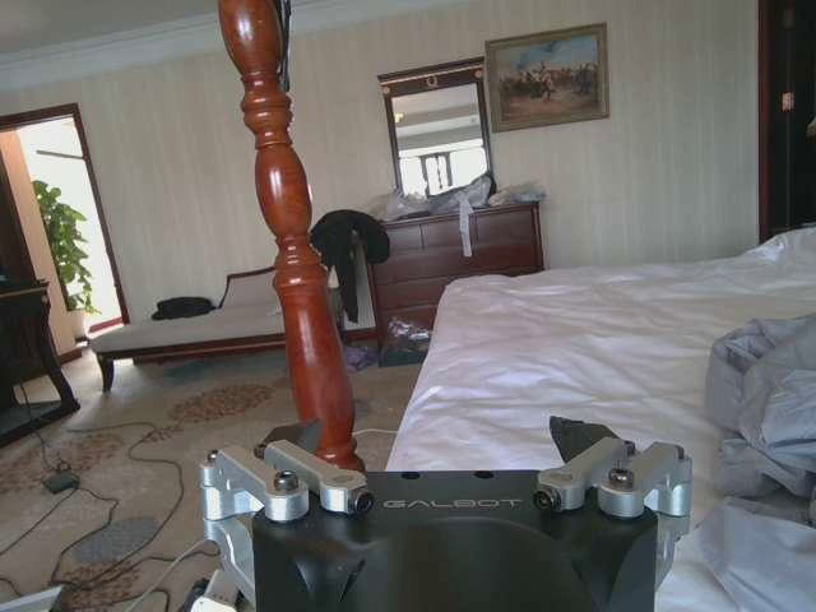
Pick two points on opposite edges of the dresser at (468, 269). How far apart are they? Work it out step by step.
Actual span ≈ 114.5 cm
Edge pixels: (370, 283), (542, 260)
Span in pixels = √((542 - 370)² + (283 - 260)²) = 174 px
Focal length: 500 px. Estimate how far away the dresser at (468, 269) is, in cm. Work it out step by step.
Distance from the camera = focal length · actual span / span in pixels = 500 · 114.5 / 174 = 329.0 cm
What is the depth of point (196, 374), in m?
3.601
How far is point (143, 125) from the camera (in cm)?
385.6
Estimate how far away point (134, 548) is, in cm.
156.0
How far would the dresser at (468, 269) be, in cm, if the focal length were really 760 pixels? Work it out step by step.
Distance from the camera = focal length · actual span / span in pixels = 760 · 114.5 / 174 = 500.1 cm
